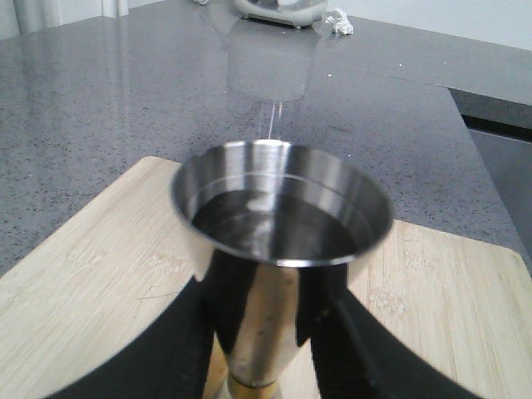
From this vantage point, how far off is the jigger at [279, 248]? Its depth is about 11.7 centimeters.
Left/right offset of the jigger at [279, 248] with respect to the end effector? For the jigger at [279, 248]: 0.4 centimeters to the right.
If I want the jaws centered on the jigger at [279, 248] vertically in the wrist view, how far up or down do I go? Shift 1.3 centimeters up to line up.
